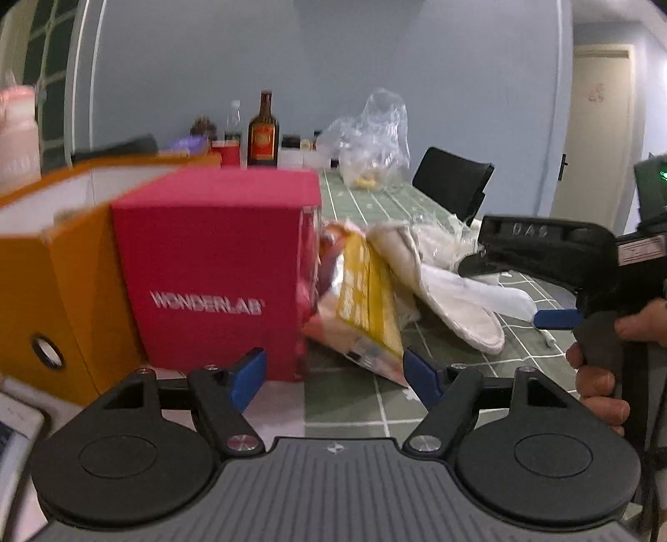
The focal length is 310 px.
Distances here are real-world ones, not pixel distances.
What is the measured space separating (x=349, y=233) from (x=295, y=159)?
2.707ft

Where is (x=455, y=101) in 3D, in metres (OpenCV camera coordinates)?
(0.463, -0.685, 0.995)

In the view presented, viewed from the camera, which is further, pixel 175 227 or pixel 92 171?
pixel 92 171

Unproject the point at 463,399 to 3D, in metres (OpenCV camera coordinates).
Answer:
(0.036, 0.034, 0.077)

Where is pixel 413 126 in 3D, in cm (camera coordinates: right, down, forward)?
(29.4, -56.7, 103.7)

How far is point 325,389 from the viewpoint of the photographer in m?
0.194

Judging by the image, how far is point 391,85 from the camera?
95.6 centimetres

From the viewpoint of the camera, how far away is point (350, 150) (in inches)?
28.01

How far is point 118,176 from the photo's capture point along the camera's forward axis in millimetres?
328

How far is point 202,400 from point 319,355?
148 mm

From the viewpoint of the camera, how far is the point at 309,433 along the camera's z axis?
6.37 inches

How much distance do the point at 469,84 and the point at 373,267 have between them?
3.826 feet

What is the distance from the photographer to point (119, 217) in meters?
0.133

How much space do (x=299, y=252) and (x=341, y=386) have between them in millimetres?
97

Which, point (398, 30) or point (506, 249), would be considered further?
point (398, 30)

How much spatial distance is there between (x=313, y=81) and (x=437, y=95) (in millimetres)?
465

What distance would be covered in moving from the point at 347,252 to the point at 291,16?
1085 mm

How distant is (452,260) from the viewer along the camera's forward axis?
0.310m

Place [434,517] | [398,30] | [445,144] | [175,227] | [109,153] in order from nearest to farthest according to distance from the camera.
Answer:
[434,517] < [175,227] < [109,153] < [398,30] < [445,144]

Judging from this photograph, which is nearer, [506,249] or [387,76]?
[506,249]

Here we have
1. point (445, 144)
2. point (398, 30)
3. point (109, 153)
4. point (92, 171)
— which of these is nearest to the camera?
point (92, 171)

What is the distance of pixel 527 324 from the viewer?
0.274 meters

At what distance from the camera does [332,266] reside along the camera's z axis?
0.200 m
